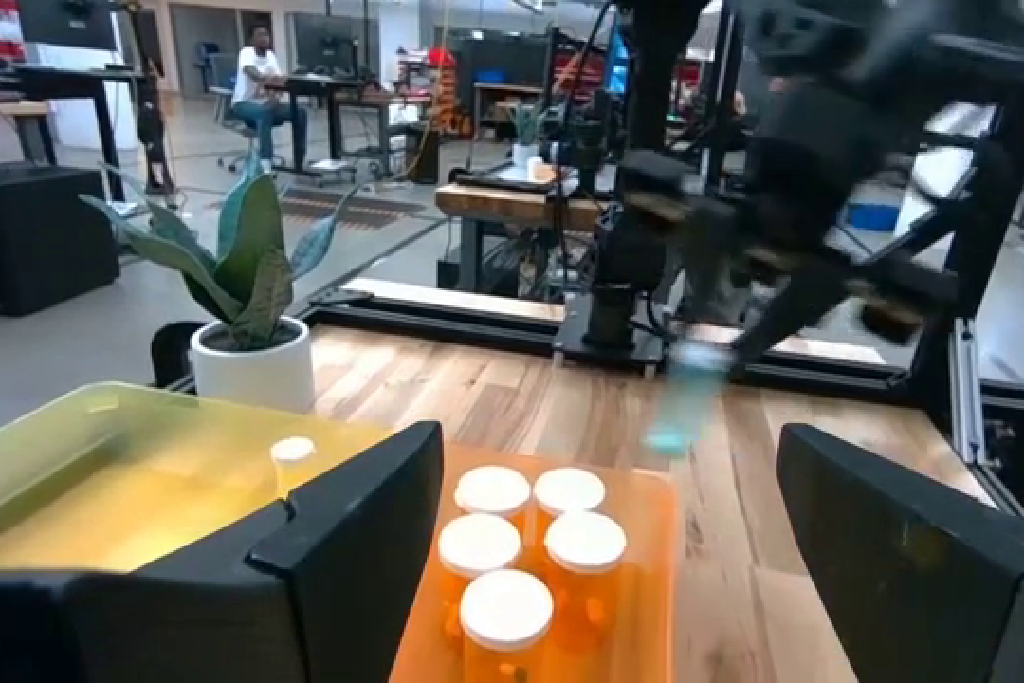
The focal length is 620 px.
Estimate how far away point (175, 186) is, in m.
4.474
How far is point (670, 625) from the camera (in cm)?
33.8
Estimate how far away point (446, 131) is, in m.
4.930
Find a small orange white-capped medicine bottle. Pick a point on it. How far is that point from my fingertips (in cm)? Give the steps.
Where the fingertips would meet: pixel (624, 454), depth ~ 11.0 cm
Small orange white-capped medicine bottle: pixel (507, 598), depth ~ 30.8 cm
Ahead = object depth - fingertip depth = 30.8 - 11.0 = 19.8 cm
Right of the fingertips ~ -4.0 cm
Down from the fingertips ~ 10.7 cm
Straight-line distance = sqrt(ahead**2 + right**2 + down**2) = sqrt(19.8**2 + (-4.0)**2 + 10.7**2) = 22.9 cm
